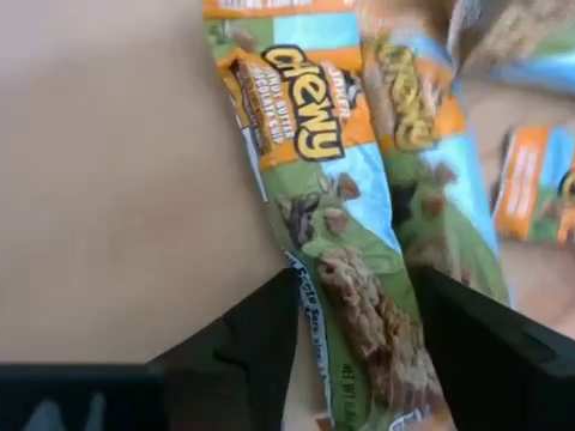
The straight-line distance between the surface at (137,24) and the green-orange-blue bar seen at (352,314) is 91 mm.
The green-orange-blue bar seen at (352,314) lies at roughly 93 mm from the camera.
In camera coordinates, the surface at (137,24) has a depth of 102 mm.
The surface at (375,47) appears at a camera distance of 105 mm.
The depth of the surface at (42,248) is 97 mm.
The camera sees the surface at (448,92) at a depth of 105 mm.
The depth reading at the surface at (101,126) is 100 mm.
